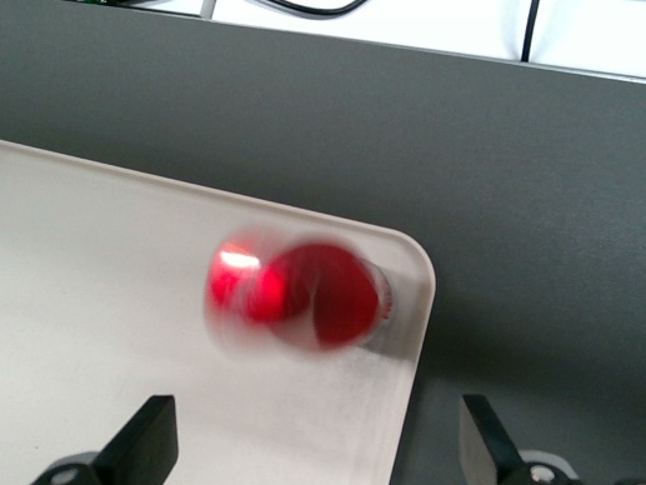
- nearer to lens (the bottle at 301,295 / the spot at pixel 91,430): bottle at 301,295
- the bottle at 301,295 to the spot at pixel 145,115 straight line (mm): 228
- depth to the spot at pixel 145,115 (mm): 357
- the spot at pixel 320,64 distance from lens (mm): 337
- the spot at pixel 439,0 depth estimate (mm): 349
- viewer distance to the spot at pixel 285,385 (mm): 314
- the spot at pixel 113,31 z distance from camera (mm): 372
